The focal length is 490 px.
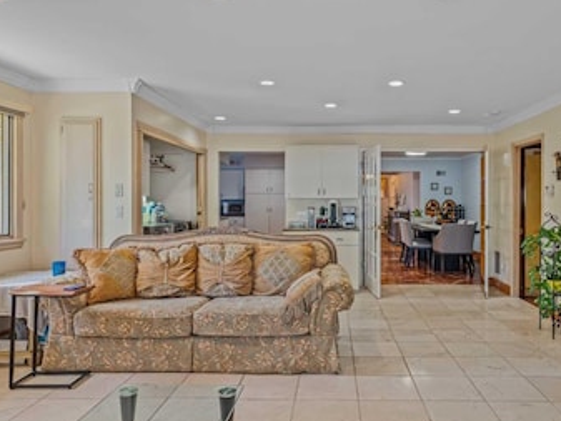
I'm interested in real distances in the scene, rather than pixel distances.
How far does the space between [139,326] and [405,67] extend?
2872mm

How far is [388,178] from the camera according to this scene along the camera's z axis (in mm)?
12671

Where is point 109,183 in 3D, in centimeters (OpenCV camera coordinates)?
(-155, -25, 465)

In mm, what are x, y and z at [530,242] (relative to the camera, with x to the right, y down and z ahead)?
(2576, 324, 4762)

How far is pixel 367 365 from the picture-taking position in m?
3.71

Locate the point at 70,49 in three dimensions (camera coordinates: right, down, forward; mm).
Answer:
(-1516, -1188, 3711)

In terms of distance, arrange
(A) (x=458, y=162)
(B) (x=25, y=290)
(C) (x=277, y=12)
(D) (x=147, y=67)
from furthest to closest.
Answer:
(A) (x=458, y=162), (D) (x=147, y=67), (B) (x=25, y=290), (C) (x=277, y=12)

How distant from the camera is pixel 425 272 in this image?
8.33m

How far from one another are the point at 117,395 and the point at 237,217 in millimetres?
7475

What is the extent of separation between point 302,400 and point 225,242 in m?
1.64

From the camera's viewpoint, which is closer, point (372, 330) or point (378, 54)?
point (378, 54)

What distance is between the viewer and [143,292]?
399 centimetres

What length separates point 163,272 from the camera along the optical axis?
4043mm

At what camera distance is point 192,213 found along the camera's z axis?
23.8 ft

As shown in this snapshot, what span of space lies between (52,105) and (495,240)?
5.86 meters

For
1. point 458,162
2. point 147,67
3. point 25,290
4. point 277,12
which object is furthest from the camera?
point 458,162

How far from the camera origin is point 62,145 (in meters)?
4.68

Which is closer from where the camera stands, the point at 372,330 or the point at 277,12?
the point at 277,12

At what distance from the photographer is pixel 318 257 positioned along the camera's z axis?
14.0 feet

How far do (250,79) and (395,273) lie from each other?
5.01 meters

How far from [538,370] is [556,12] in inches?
98.3

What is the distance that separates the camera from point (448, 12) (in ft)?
8.92
